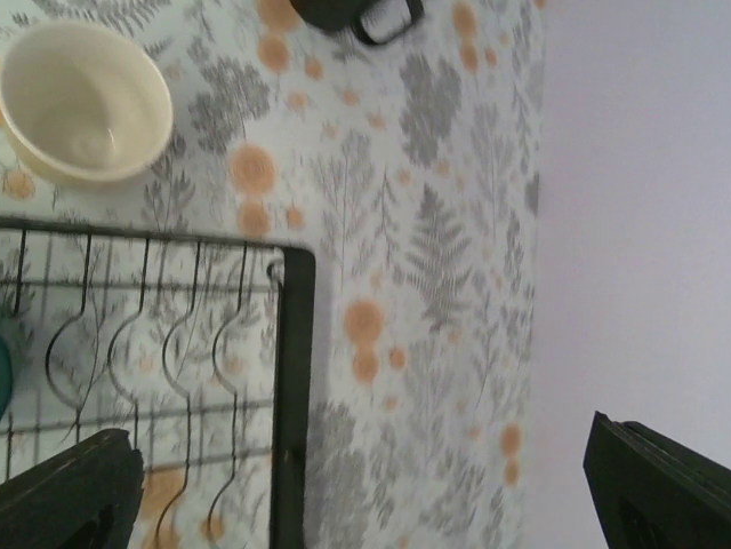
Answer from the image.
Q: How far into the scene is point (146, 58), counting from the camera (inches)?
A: 10.5 in
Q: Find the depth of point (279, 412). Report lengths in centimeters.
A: 37.3 cm
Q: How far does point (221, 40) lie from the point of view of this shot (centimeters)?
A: 39.6 cm
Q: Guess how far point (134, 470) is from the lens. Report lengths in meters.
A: 0.094 m
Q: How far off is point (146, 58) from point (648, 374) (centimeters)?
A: 52.3 cm
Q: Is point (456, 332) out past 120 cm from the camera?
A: no
